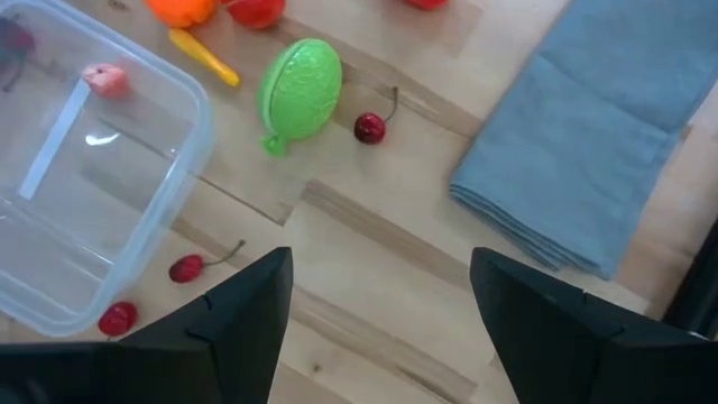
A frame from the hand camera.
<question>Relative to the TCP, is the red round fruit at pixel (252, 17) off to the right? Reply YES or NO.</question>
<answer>NO</answer>
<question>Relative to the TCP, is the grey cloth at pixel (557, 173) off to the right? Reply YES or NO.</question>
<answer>YES</answer>
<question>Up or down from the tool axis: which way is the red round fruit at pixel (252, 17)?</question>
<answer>up</answer>
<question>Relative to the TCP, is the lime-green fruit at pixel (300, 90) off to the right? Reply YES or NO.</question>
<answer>NO</answer>
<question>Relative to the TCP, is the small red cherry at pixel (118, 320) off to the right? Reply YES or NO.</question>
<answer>NO</answer>
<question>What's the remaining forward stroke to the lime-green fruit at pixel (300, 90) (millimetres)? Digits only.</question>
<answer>150</answer>
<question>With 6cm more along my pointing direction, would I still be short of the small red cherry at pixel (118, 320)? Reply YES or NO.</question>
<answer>YES</answer>
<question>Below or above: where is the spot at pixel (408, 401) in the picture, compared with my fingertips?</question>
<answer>below</answer>
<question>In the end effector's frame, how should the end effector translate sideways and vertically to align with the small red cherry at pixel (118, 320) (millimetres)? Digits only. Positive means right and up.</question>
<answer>(-180, -112)</answer>
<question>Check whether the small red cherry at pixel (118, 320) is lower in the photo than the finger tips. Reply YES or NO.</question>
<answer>YES</answer>
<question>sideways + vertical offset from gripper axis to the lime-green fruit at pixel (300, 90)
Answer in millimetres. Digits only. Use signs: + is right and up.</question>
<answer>(-48, 40)</answer>
